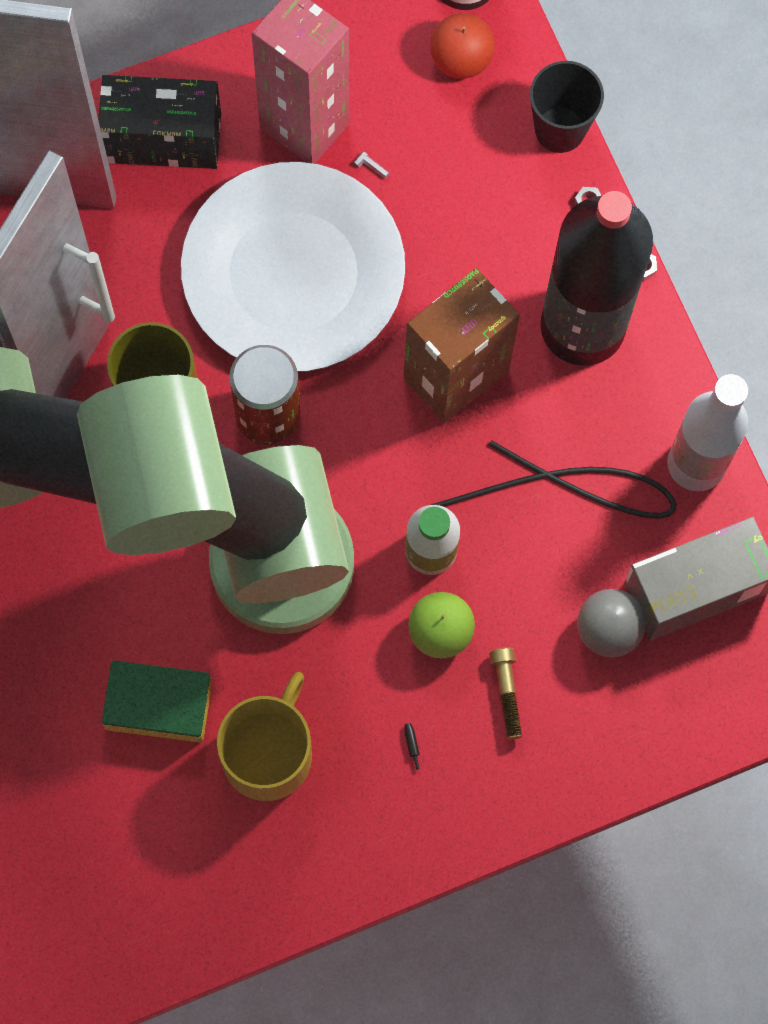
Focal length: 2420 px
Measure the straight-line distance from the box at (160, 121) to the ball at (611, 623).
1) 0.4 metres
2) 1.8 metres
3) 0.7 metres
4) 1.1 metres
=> 3
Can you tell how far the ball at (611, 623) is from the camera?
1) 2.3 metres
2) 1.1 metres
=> 1
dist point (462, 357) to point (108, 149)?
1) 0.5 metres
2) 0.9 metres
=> 1
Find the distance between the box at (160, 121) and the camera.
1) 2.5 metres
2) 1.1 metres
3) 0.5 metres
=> 1
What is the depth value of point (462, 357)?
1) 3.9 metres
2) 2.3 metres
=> 2
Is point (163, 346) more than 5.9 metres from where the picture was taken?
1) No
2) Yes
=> 1
